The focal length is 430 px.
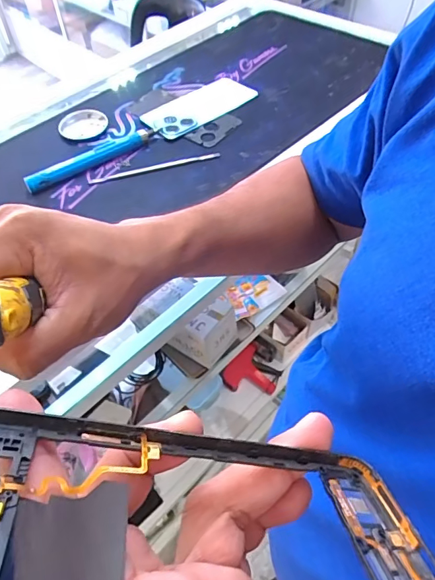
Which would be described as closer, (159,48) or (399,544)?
(399,544)

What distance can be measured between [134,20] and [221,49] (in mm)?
1608

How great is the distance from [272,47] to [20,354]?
0.67 metres

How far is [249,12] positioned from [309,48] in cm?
19.6

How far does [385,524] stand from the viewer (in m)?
0.14

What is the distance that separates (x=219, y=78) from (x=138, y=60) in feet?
0.54

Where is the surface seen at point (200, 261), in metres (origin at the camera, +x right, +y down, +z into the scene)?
(-0.012, -0.021, 0.305)

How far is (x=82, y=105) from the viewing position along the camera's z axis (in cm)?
59.5

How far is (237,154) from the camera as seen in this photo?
1.741 ft

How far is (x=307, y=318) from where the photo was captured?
3.843ft

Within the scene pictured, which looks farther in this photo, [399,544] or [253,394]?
[253,394]

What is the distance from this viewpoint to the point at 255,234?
1.106 ft

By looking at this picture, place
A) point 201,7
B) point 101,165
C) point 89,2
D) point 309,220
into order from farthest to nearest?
1. point 89,2
2. point 201,7
3. point 101,165
4. point 309,220

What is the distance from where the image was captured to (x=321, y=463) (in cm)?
15.8

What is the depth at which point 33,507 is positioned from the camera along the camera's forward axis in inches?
4.35

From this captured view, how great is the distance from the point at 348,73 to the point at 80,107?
392mm

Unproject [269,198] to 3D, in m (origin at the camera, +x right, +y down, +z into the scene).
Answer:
(0.043, -0.076, 0.359)

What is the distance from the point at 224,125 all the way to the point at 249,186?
23.6 centimetres

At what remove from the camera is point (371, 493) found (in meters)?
0.15

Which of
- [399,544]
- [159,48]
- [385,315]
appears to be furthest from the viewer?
[159,48]

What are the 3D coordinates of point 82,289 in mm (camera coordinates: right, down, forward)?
(-68, -1, 213)

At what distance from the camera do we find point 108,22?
1929 millimetres

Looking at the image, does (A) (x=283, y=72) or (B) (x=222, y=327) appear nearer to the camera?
(A) (x=283, y=72)
